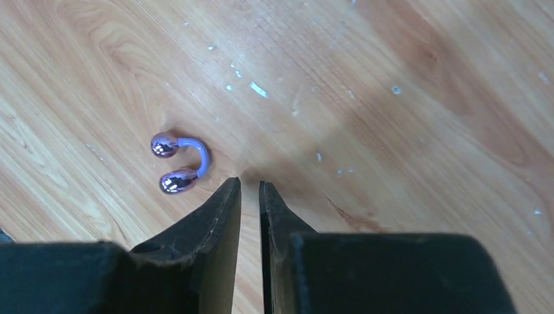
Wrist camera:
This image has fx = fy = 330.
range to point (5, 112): 18.2 centimeters
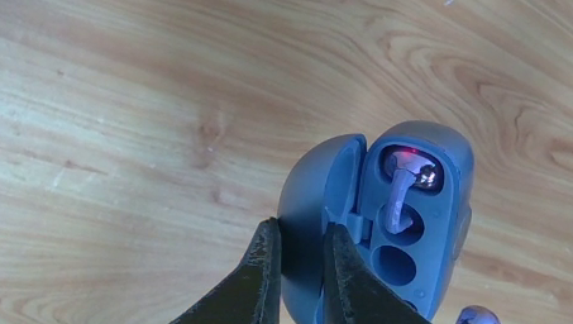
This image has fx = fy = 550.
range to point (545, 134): 36.7 centimeters
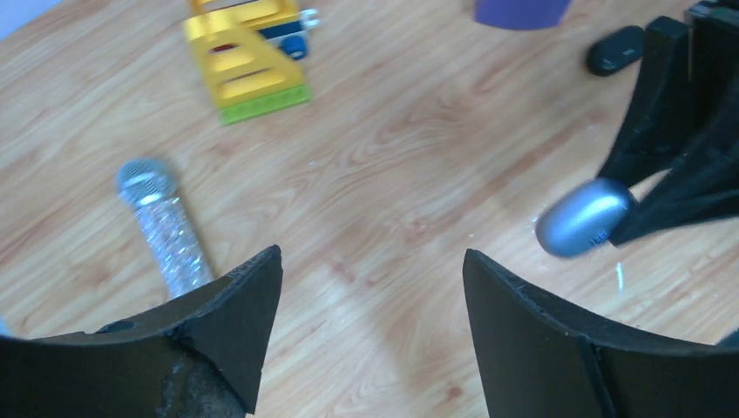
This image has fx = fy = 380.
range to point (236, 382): 10.0 centimeters
